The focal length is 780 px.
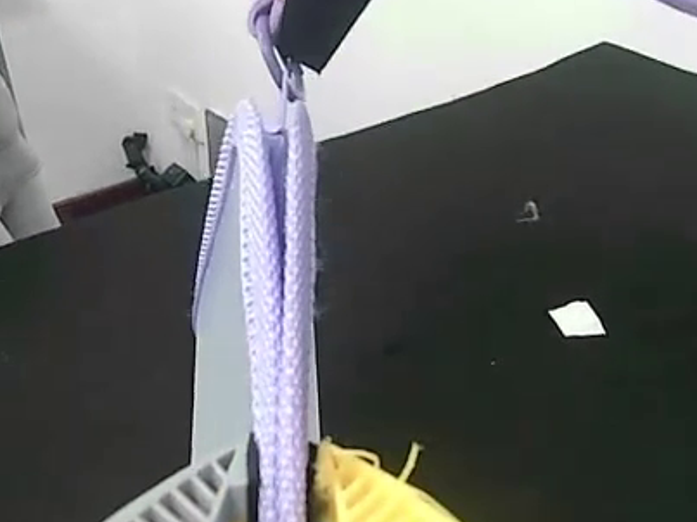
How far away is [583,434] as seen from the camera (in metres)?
0.359

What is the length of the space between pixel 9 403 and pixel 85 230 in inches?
6.19

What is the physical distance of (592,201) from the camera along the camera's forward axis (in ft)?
1.638

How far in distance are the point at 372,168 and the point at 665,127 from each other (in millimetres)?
215

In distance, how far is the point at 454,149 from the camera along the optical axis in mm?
554

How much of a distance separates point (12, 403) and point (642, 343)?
32.1cm

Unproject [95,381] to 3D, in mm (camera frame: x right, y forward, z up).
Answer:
(-133, 408, -63)

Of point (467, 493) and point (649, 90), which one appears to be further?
point (649, 90)

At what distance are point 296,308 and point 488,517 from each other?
0.681ft

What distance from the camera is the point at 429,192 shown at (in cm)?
51.1

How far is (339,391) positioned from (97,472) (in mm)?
118

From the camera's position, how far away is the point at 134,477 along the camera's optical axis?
357 mm

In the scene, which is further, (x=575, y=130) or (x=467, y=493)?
(x=575, y=130)

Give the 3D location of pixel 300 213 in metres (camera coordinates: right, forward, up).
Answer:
(-0.010, 0.158, 0.010)

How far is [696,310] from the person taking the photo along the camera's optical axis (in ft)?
1.389

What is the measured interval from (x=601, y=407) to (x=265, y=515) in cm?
26.7

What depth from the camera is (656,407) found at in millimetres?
373

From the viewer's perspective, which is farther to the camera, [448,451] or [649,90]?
[649,90]

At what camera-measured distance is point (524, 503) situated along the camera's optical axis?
0.329 metres

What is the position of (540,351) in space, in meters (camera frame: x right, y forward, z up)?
(0.095, 0.399, -0.045)

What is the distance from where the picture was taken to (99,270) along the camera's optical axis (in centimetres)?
48.6
